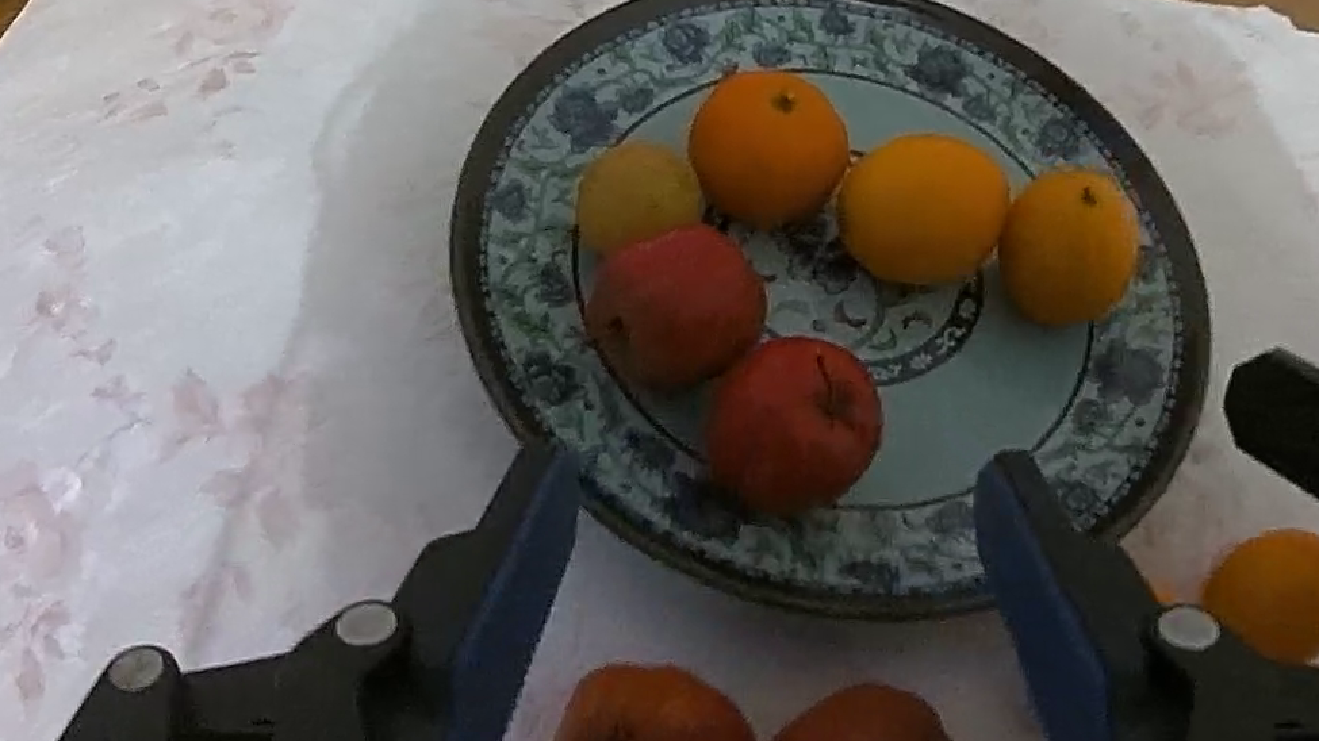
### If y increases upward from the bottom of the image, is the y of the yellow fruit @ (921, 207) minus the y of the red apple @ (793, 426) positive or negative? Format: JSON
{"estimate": "positive"}

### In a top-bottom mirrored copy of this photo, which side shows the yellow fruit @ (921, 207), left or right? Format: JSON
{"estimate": "right"}

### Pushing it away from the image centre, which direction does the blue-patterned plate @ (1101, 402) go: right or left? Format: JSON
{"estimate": "right"}

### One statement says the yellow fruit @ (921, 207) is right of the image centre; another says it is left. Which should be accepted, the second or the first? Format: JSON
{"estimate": "the first"}

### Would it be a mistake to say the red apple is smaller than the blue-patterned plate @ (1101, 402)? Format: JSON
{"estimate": "no"}

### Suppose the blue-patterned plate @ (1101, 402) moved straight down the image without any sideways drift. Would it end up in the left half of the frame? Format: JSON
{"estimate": "no"}

